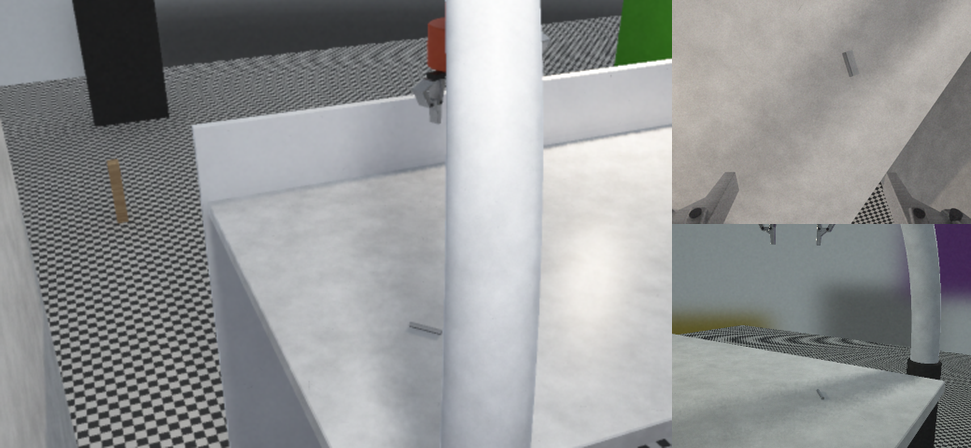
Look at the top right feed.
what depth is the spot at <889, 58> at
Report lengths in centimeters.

36.8 centimeters.

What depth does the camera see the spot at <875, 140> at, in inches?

17.3 inches.

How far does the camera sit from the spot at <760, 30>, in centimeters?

34.8 centimeters.

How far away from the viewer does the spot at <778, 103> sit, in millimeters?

404 millimeters.

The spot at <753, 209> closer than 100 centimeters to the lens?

Yep.

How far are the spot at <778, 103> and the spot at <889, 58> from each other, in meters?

0.223 meters.

